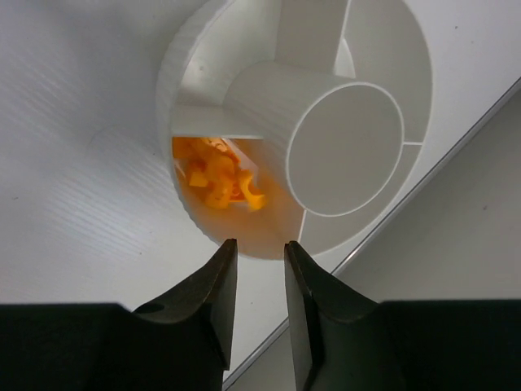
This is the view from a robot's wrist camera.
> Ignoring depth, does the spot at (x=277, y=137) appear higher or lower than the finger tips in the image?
Higher.
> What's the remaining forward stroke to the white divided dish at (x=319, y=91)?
3.5 centimeters.
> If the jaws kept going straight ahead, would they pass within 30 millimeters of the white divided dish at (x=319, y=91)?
No.
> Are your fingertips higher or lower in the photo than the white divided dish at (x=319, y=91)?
Lower.
